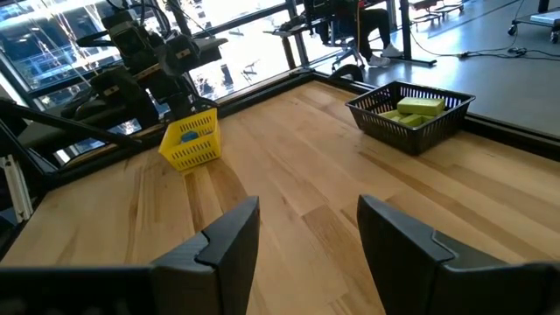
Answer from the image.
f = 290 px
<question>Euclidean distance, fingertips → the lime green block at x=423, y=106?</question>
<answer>About 37.5 centimetres straight-line.</answer>
